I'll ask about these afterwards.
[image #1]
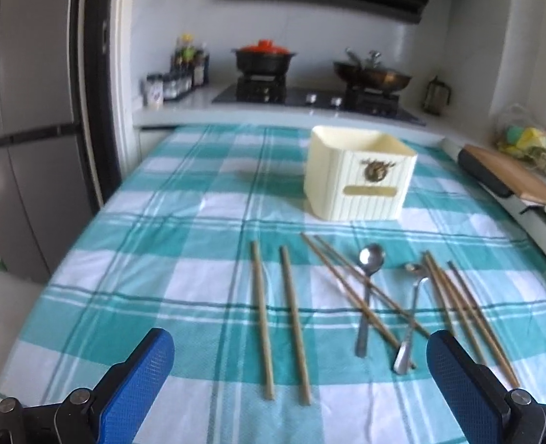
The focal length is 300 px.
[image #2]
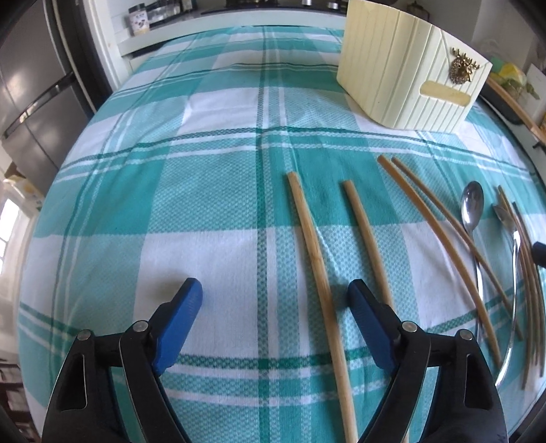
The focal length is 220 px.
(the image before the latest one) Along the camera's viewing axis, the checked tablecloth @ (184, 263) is 15.0 in out.
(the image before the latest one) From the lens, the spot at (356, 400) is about 9.2 in away.
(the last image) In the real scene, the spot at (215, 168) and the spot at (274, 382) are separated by 5.7 in, point to point.
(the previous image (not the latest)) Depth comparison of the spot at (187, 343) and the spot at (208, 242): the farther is the spot at (208, 242).
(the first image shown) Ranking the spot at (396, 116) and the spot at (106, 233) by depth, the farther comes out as the spot at (396, 116).
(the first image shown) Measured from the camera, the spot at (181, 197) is 20.5 in away.
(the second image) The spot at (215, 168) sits 6.2 in from the camera.
